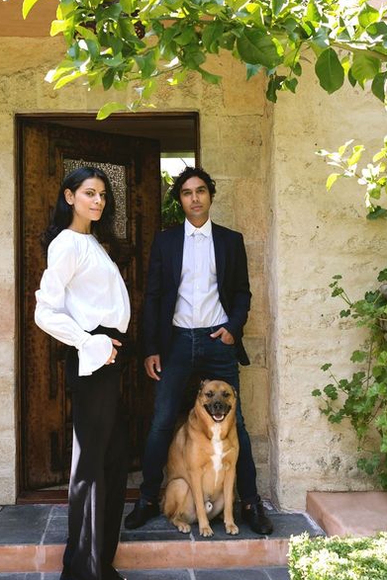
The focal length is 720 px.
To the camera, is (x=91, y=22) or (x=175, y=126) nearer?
(x=91, y=22)

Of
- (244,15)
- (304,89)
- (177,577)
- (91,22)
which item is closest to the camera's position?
(244,15)

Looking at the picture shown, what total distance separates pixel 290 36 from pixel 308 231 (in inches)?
102

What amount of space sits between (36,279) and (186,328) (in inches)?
46.3

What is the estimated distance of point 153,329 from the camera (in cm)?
421

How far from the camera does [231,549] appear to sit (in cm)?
382

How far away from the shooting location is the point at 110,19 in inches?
78.9

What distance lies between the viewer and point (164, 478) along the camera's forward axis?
458 cm

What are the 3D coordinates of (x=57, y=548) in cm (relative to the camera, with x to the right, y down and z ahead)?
(-70, 134, 372)

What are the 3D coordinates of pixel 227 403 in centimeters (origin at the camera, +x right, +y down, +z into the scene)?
(18, 61, 391)

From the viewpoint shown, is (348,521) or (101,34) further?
(348,521)

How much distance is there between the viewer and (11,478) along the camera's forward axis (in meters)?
4.46

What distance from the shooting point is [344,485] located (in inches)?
172

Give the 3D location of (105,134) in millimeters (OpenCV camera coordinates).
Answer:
(-623, -1100, 5000)

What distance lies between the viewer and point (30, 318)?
15.4 feet

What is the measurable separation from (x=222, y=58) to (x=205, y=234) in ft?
3.86

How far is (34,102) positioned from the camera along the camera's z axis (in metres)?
4.52

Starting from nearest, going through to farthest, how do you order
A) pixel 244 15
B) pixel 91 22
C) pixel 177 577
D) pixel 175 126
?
1. pixel 244 15
2. pixel 91 22
3. pixel 177 577
4. pixel 175 126

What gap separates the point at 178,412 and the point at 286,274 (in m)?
1.04

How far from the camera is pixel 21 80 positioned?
4508mm

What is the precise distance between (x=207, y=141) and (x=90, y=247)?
5.16ft

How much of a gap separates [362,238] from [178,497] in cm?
186

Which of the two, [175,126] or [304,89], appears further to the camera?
[175,126]
